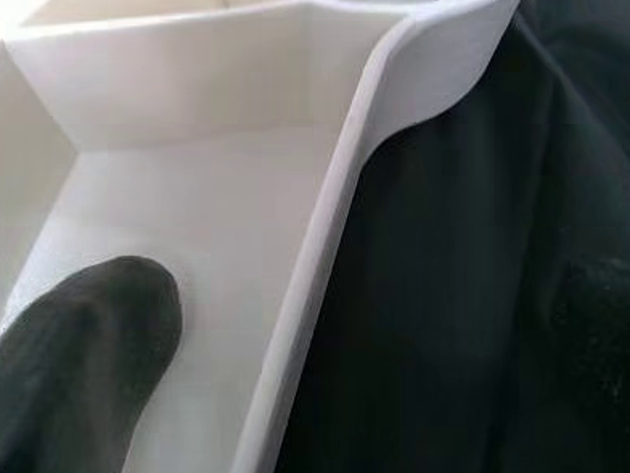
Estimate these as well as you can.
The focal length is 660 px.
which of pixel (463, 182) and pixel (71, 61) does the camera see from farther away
pixel (463, 182)
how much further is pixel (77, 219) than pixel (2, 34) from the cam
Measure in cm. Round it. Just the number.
2
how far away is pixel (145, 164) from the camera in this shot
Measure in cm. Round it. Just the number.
14
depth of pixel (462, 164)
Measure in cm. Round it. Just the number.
16
